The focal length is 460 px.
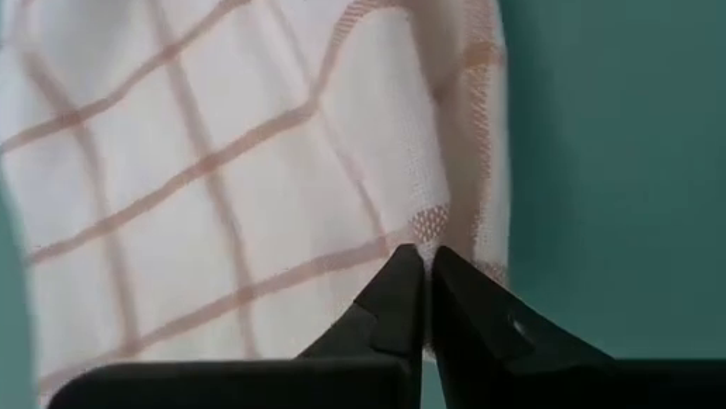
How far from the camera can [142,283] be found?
199 millimetres

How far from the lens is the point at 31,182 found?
222mm

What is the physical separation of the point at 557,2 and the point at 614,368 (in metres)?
0.13

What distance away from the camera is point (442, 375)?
91mm

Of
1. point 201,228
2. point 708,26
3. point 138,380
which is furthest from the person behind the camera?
point 201,228

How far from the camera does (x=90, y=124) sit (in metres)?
0.21

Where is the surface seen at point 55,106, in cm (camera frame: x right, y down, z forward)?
(-14.4, -4.6, 21.7)

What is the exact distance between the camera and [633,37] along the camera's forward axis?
0.399ft

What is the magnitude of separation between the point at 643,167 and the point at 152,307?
7.46 inches

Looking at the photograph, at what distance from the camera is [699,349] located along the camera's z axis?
116 millimetres

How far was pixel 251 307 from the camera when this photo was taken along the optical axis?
174mm

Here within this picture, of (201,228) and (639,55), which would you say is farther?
(201,228)

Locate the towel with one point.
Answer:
(253, 144)

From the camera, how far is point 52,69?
0.705ft

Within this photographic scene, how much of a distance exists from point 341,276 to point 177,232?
79 mm

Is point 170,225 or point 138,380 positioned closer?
point 138,380

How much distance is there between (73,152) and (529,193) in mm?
202

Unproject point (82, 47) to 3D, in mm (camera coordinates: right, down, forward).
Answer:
(-128, -72, 210)
